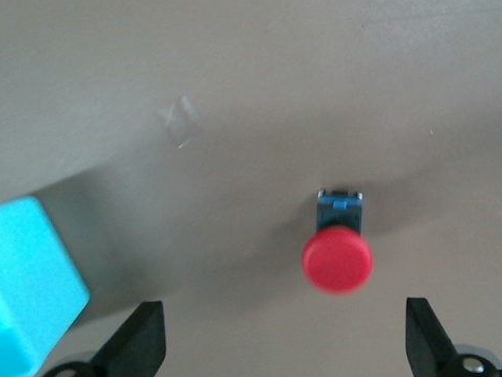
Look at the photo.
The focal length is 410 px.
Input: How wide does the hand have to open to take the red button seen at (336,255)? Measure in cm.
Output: I'd say 3.8 cm.
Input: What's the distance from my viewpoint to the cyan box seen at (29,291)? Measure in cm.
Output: The camera is 26.3 cm from the cyan box seen at (29,291).
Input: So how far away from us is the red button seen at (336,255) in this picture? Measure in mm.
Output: It's 222 mm away.
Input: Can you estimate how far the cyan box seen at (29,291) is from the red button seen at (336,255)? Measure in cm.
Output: It comes to 20.4 cm.
